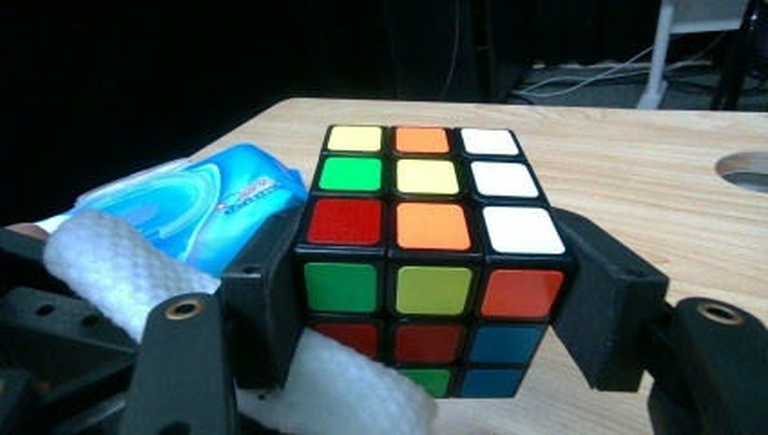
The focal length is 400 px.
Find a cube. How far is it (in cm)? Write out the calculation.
Location: (426, 245)
Endpoints: (297, 258), (574, 265)
Span in the image = √((574 - 297)² + (265 - 258)²) = 277 px
Physical span ≈ 5.5 cm
Distance = focal length · physical span / span in the image = 400 · 5.5 / 277 = 7.9 cm
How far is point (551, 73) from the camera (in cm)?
188.8
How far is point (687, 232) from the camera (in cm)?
22.5
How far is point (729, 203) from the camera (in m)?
0.235
